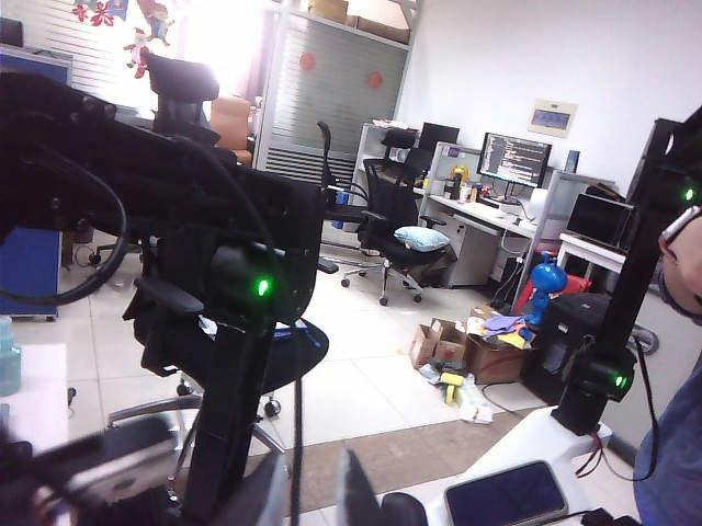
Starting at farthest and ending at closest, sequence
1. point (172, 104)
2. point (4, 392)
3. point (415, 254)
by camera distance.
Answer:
point (415, 254), point (172, 104), point (4, 392)

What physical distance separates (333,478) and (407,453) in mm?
352

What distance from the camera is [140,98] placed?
4684 millimetres

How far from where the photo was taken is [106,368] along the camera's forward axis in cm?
216.0

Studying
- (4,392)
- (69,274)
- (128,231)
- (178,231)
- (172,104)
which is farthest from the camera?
(69,274)

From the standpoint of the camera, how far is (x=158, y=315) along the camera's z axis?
58.41 inches

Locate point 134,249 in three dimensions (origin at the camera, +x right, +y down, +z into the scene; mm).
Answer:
(-1557, -104, 3444)

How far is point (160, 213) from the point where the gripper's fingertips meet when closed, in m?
0.20

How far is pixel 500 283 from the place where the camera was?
3.91 metres

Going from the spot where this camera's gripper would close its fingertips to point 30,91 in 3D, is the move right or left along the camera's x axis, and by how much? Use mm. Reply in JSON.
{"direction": "left", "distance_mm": 115}

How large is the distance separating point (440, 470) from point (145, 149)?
1.93 m

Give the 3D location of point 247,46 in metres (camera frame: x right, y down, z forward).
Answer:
(-1.125, -2.174, 4.984)

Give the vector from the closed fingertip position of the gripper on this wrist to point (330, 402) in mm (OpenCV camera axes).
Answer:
(-122, 576, 2112)

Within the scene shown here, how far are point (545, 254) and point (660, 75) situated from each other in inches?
50.80

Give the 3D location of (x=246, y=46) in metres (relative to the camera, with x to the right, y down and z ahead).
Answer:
(-1.135, -2.171, 4.979)

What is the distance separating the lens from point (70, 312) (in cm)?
257.5

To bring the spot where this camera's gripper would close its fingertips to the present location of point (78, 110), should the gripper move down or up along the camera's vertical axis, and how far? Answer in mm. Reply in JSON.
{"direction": "up", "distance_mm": 102}

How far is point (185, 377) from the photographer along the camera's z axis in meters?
2.06

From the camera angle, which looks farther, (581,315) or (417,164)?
(417,164)

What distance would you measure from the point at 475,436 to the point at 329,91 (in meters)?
3.86

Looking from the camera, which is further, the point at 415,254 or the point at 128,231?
the point at 415,254

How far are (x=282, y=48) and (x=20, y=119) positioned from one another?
500.4 centimetres

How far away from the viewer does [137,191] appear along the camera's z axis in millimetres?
245

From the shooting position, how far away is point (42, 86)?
0.19 meters

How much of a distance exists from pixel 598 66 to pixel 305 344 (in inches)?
118.43

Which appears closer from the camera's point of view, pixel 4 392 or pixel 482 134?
pixel 4 392

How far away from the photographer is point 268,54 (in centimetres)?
486.6
